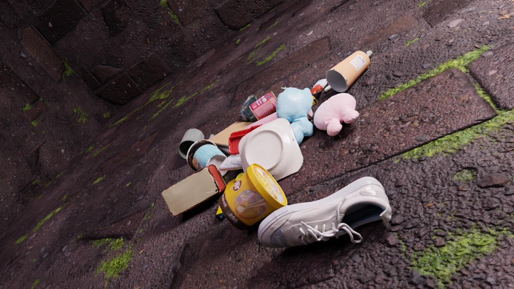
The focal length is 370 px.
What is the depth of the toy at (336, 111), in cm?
94.1
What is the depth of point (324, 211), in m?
0.601
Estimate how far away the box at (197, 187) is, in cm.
102.5
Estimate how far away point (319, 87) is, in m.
1.150
